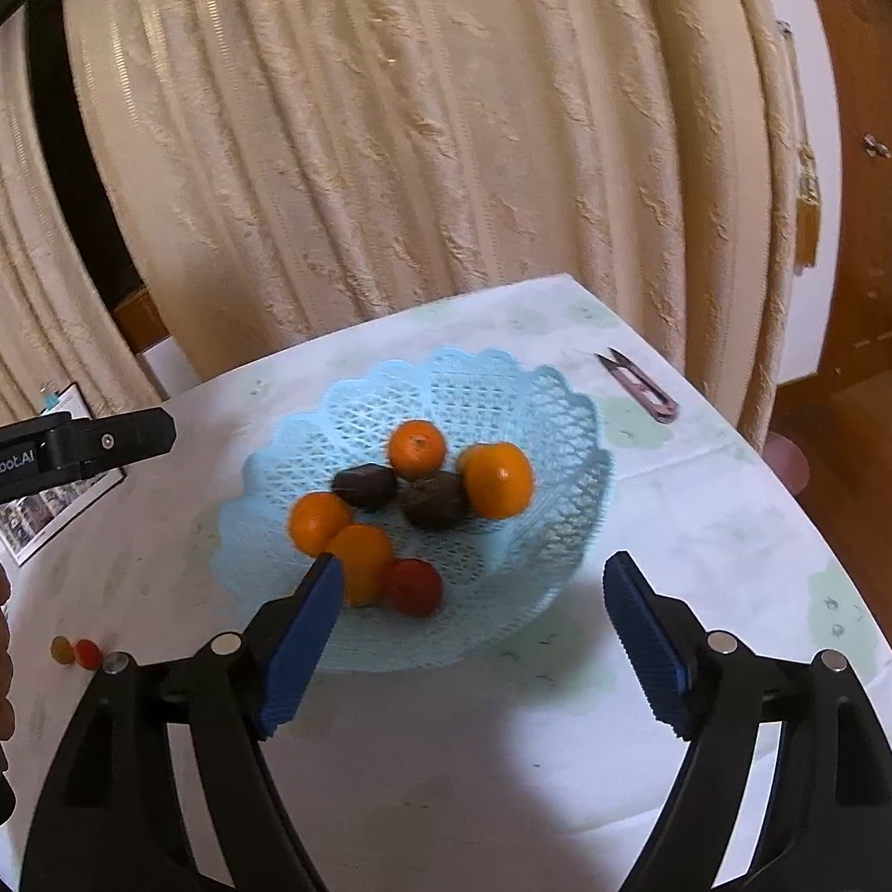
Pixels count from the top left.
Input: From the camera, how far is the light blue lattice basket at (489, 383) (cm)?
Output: 26.9
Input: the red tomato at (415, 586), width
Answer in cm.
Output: 2.8
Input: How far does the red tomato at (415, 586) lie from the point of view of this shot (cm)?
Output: 19.2
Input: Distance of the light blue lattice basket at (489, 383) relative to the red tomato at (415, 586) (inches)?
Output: 5.4
